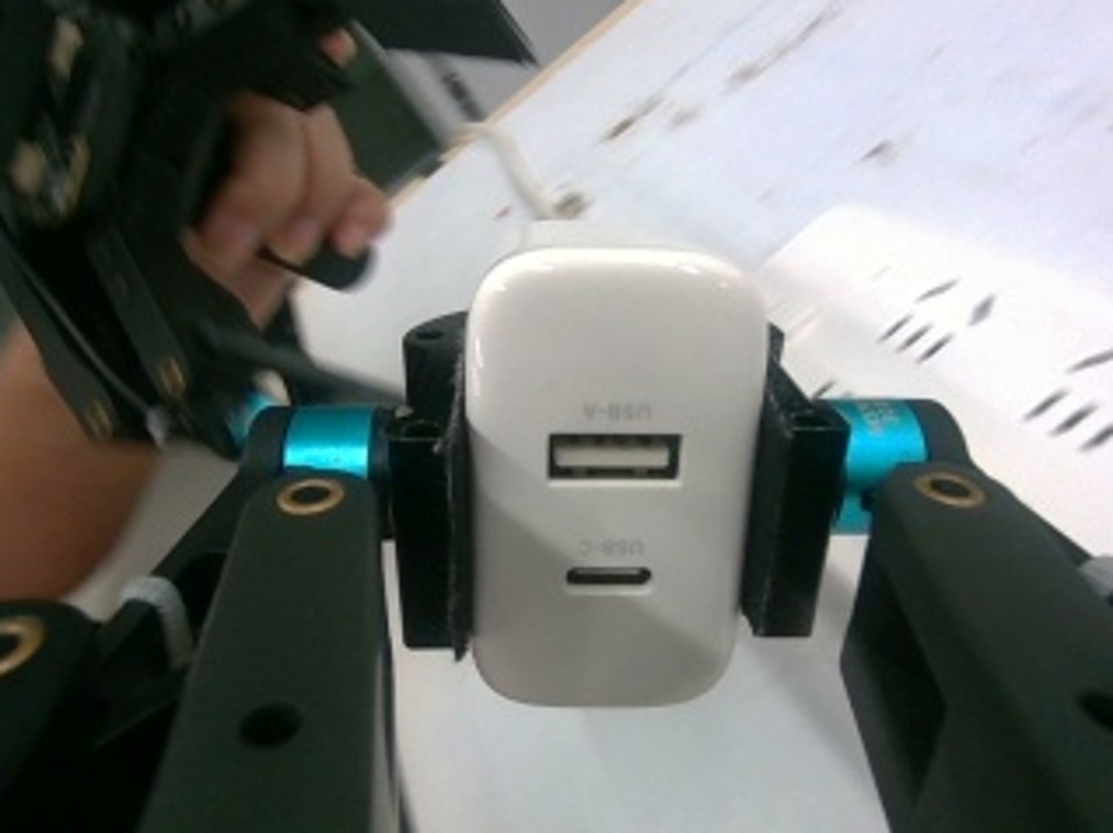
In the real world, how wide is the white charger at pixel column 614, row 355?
About 0.034 m.
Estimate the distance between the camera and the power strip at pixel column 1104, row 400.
About 0.152 m.
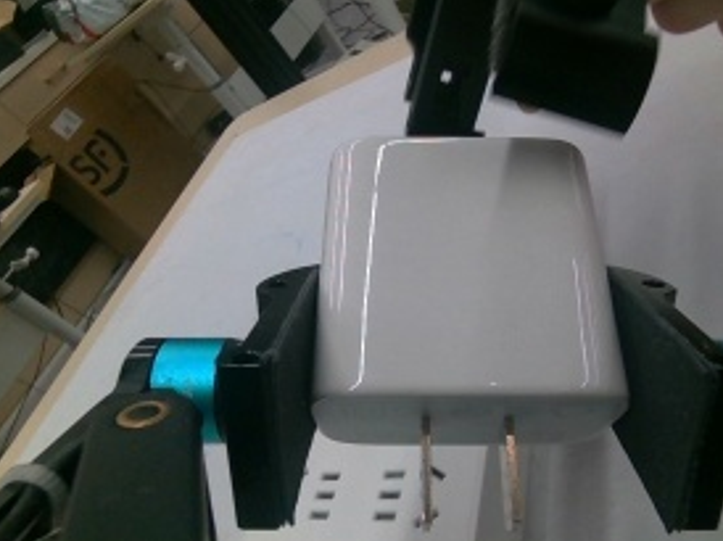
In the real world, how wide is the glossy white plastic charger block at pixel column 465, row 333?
About 0.046 m.
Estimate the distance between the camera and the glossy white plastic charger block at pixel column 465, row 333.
About 0.088 m.
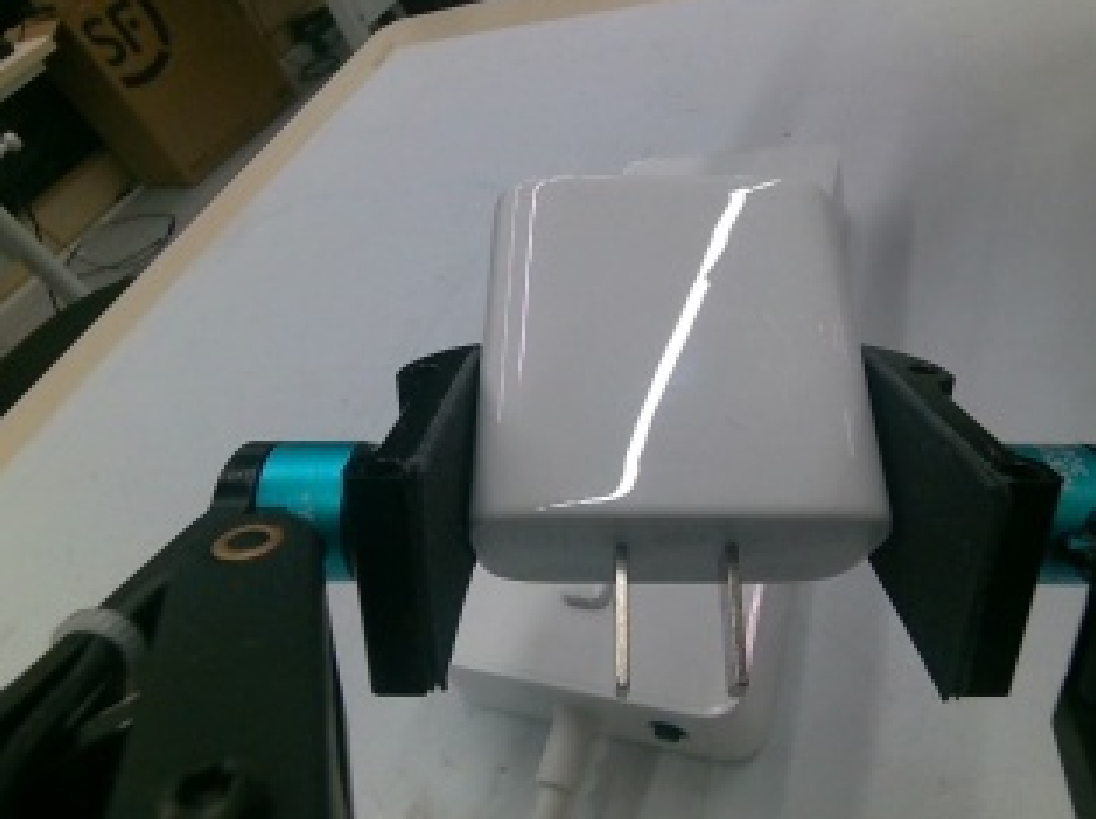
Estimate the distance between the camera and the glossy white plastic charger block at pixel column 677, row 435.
About 0.087 m.
